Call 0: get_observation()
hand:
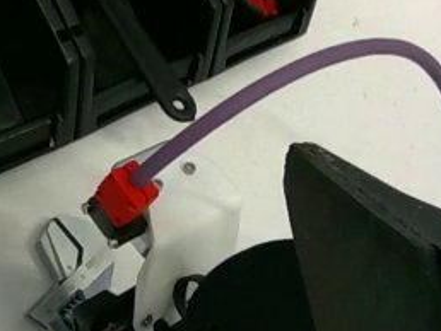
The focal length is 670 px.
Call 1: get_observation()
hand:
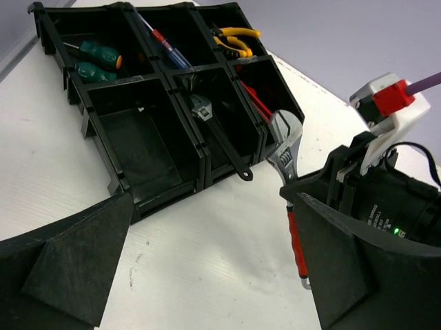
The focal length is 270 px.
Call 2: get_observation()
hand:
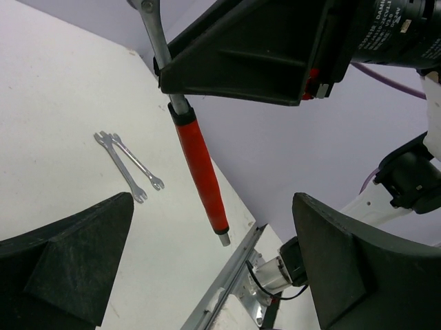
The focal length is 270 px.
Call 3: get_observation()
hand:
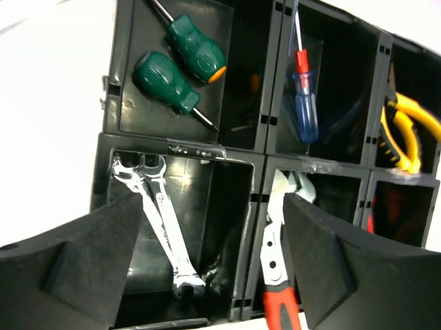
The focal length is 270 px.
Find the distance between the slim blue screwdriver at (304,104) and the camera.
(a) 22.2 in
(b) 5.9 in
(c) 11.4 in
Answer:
c
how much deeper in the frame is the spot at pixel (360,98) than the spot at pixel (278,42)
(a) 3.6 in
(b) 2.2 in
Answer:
b
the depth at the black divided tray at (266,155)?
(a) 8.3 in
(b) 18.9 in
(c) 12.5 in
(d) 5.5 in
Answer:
a
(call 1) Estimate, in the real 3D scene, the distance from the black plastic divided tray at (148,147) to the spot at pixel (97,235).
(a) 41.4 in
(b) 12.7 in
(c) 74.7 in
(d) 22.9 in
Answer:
b
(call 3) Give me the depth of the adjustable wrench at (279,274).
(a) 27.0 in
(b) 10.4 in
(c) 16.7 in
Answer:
b
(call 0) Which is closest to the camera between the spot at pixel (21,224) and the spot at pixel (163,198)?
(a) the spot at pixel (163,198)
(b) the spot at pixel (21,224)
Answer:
a
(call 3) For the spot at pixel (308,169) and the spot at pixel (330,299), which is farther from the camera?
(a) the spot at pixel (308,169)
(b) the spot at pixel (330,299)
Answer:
a
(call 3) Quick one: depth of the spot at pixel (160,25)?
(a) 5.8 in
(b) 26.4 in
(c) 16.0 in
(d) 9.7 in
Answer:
d
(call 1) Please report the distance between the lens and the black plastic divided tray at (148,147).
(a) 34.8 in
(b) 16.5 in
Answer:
b
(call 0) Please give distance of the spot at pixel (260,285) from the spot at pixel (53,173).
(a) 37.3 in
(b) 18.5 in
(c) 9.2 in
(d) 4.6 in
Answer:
c
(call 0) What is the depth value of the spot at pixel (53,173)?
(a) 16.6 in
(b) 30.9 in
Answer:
a
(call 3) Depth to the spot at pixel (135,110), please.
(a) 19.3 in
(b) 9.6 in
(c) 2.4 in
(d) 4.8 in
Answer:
b
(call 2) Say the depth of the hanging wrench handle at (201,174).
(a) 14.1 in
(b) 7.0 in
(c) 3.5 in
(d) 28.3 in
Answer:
b
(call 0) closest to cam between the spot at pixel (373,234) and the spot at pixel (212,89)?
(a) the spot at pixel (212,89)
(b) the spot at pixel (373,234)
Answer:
b
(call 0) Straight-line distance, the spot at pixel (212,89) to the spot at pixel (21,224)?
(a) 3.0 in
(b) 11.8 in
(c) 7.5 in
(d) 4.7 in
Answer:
c
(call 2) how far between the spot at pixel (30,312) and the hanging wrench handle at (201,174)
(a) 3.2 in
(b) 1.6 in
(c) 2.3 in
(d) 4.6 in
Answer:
d
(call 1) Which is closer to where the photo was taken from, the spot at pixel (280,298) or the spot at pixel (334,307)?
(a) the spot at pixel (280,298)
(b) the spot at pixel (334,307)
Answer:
b
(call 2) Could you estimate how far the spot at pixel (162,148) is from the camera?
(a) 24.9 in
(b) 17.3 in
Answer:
a
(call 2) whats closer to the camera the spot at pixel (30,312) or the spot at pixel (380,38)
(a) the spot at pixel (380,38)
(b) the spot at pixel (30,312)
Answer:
b
